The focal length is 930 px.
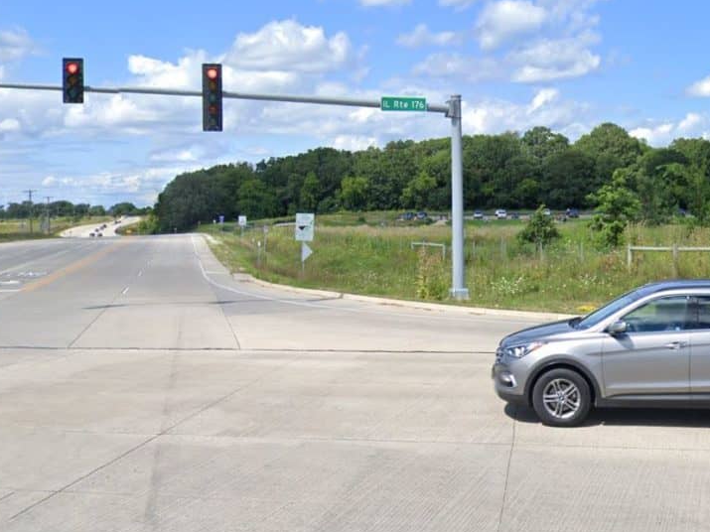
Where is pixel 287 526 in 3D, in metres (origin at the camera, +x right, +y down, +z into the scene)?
(-0.48, 1.85, 6.64)

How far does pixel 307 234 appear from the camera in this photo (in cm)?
3386

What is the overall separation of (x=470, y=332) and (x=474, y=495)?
12060 millimetres

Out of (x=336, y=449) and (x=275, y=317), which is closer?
(x=336, y=449)

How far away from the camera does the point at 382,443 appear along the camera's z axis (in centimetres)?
931

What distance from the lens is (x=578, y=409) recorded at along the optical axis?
987cm

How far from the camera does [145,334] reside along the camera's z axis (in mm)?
19841

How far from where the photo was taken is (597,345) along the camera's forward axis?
9834 mm

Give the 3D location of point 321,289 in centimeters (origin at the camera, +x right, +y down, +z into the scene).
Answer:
(-113, 78, 3103)

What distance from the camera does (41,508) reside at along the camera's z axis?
7.15 meters

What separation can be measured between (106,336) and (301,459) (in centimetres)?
1192

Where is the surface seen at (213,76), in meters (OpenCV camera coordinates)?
(-3.70, -4.97, 24.34)

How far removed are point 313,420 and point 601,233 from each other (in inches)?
1006

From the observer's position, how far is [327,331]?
20.0m

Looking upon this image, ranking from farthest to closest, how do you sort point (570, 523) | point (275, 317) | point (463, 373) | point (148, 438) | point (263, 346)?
point (275, 317)
point (263, 346)
point (463, 373)
point (148, 438)
point (570, 523)

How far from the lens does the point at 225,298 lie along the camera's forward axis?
94.8 ft

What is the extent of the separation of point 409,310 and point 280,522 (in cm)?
1804

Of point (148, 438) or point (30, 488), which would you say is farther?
point (148, 438)

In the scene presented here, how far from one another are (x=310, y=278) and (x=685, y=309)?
1065 inches

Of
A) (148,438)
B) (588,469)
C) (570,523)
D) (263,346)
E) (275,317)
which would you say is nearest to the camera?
(570,523)

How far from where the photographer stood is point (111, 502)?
729cm

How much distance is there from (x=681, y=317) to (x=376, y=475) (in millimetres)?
3941

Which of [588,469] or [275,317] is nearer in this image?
[588,469]
